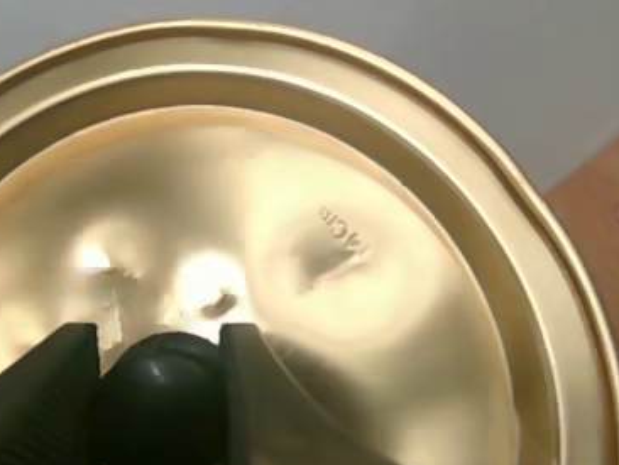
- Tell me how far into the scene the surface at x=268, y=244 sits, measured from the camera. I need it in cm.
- Around 14 cm.
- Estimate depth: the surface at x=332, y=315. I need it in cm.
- Around 14 cm.
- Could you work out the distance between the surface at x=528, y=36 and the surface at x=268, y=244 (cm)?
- Around 39 cm.
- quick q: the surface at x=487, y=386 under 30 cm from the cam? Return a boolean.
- True
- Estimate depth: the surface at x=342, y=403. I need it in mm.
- Around 137 mm.
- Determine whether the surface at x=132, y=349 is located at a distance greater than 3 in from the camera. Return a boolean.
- True
